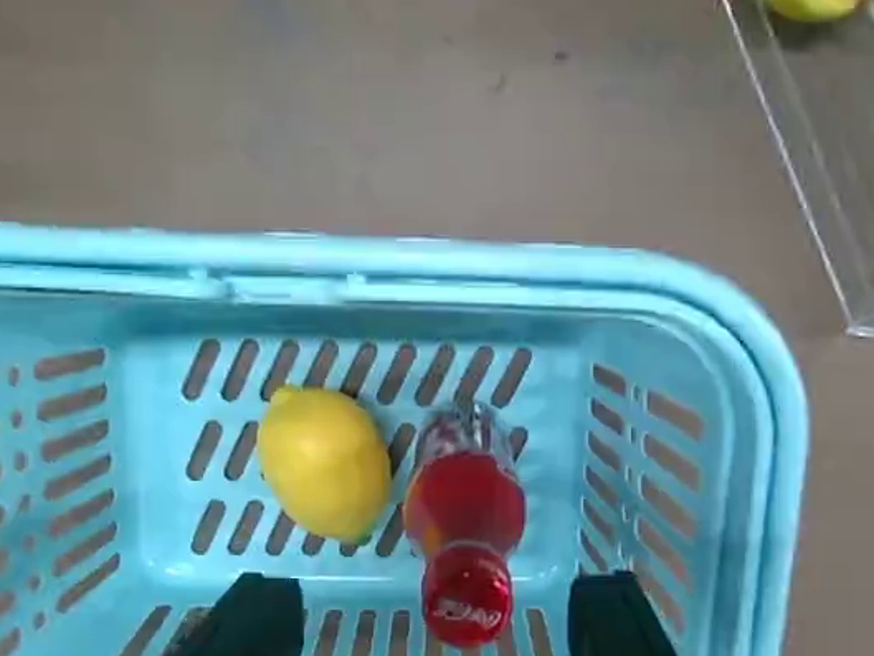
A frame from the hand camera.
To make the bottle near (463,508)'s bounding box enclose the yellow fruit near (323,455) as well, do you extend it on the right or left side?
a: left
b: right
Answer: a
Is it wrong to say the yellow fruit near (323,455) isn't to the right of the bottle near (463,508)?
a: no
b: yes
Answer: a
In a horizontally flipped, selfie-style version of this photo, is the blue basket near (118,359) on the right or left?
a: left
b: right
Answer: b
